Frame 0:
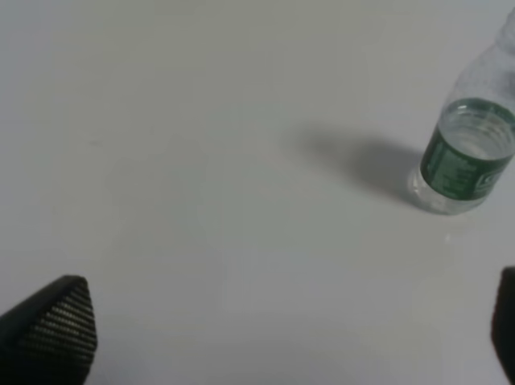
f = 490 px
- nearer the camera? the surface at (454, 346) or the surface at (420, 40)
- The surface at (454, 346).
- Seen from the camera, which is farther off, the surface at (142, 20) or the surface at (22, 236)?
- The surface at (142, 20).
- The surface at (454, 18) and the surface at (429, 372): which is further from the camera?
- The surface at (454, 18).
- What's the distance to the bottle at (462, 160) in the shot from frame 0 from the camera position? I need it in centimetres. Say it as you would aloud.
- Thirty-three centimetres.
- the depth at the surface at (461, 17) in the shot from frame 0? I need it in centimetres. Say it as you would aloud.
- Fifty-five centimetres.
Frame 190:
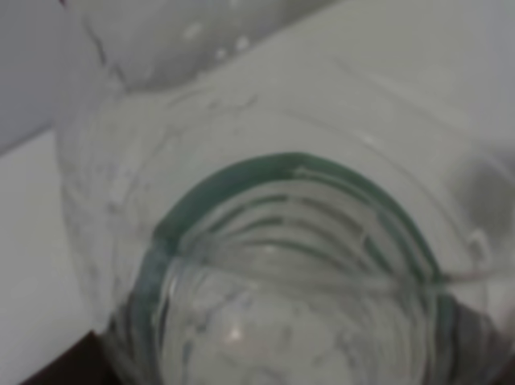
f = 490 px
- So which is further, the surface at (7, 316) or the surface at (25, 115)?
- The surface at (25, 115).
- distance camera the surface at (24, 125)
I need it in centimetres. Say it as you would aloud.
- Thirty-six centimetres.
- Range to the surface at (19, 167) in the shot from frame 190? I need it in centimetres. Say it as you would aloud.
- Thirty-three centimetres.
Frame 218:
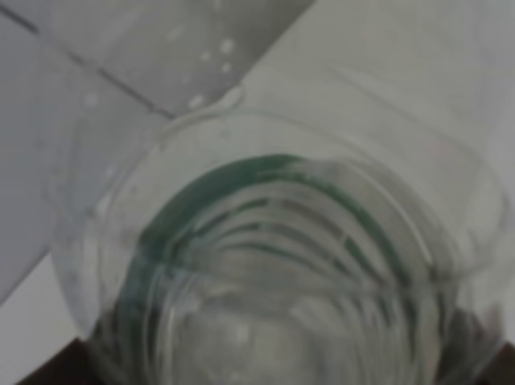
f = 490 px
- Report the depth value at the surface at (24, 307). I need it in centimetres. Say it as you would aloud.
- Forty-two centimetres.
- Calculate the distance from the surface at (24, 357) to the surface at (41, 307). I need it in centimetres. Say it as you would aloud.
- Four centimetres.
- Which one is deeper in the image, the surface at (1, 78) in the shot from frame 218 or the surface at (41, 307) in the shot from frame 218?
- The surface at (41, 307) in the shot from frame 218.
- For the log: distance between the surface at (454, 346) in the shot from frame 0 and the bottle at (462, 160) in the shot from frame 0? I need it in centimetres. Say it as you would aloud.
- Thirteen centimetres.
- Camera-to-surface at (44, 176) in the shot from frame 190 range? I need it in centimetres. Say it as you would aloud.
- Thirty-two centimetres.
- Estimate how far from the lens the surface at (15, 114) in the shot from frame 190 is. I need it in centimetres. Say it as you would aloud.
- Thirty-six centimetres.
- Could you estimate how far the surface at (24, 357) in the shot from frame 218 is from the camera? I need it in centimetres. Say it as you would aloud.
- Forty centimetres.
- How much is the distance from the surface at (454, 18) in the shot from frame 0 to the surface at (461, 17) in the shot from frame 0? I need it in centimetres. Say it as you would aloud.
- One centimetre.
